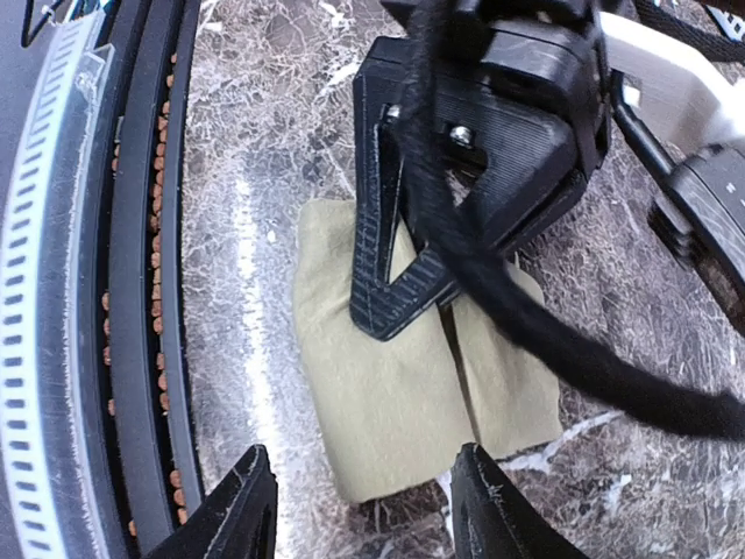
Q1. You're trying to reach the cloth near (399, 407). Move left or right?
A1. Right!

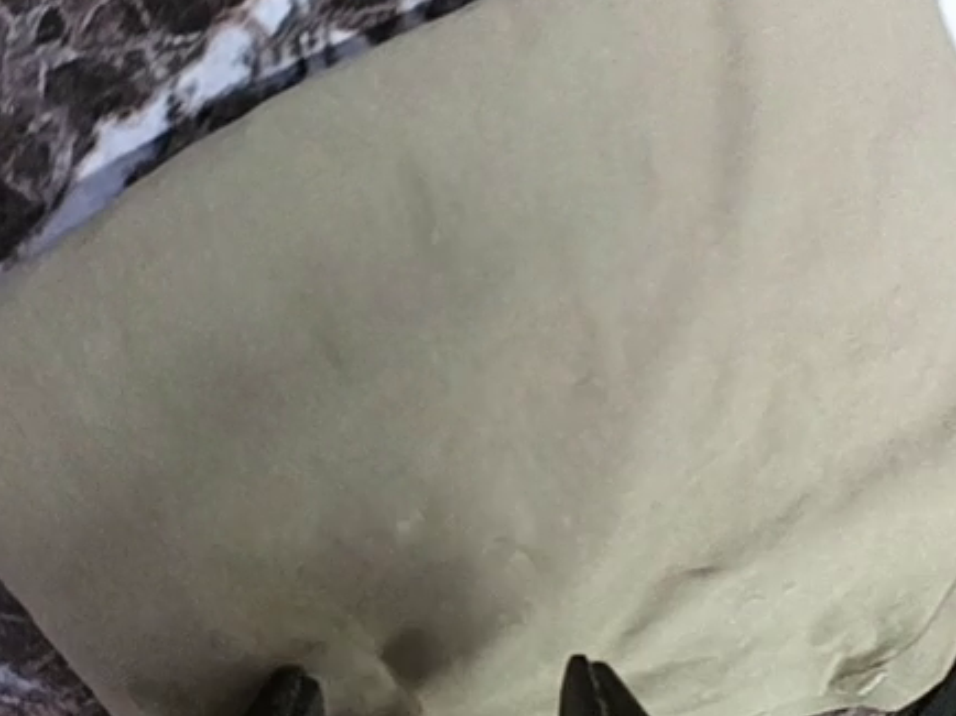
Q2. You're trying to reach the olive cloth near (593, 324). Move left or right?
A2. Right!

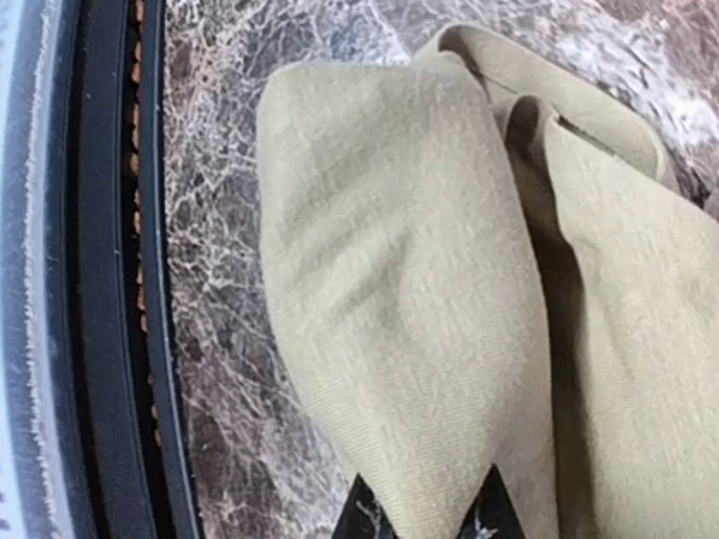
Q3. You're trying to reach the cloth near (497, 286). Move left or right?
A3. Right!

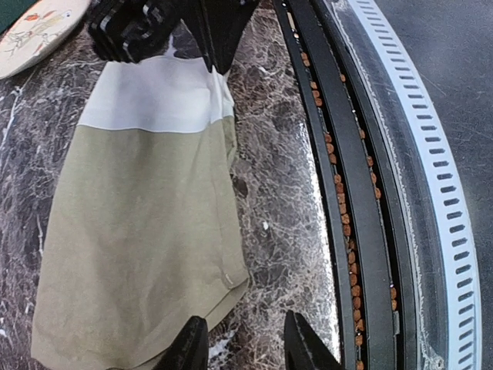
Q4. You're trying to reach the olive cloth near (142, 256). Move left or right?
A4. Left!

